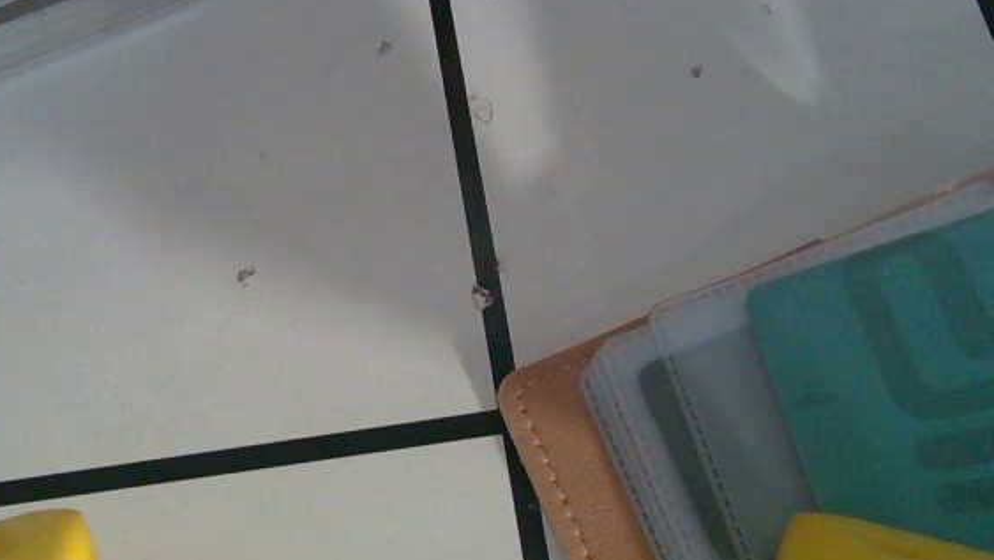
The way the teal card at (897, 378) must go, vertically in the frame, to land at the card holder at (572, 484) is down.
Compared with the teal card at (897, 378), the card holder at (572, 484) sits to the left in the photo.
